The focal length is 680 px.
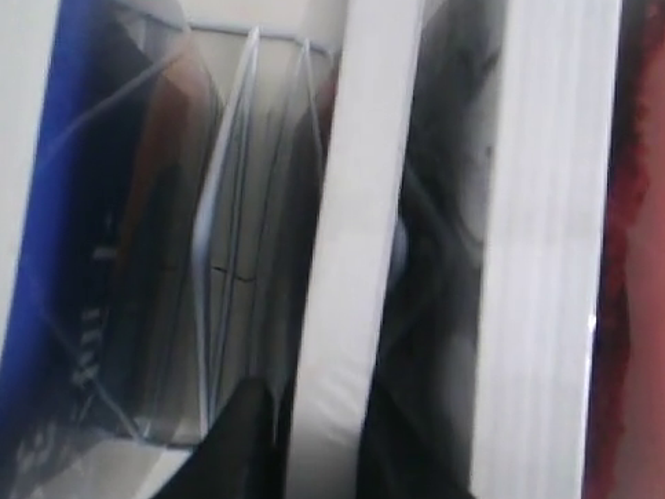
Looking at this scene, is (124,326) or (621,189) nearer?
(621,189)

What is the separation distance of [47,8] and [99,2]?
0.063 ft

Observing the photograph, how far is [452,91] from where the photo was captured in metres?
0.120

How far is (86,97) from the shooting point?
0.113m

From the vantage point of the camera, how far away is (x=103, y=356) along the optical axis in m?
0.149

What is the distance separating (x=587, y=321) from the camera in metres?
0.101

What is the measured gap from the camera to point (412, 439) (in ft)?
0.314

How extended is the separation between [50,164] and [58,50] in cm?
1.7

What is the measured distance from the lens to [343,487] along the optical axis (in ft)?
0.305

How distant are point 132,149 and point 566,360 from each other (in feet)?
0.331

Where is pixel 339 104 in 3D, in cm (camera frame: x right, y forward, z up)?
(0.1, 9.5, 2.0)

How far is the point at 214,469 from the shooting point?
8.5 cm

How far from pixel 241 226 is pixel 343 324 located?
22.8 centimetres

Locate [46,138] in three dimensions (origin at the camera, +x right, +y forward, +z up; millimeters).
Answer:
(-42, 99, 16)

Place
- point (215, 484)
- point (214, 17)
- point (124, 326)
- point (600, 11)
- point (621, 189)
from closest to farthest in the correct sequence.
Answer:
point (215, 484), point (600, 11), point (621, 189), point (124, 326), point (214, 17)

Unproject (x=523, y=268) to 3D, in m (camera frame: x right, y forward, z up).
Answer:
(0.028, 0.100, -0.003)

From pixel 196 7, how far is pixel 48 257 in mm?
233

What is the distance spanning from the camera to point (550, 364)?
3.94 inches

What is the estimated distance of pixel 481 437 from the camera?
0.324ft

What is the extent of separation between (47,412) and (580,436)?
0.087 m

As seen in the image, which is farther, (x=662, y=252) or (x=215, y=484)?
(x=662, y=252)

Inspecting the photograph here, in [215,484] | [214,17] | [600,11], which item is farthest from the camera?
[214,17]
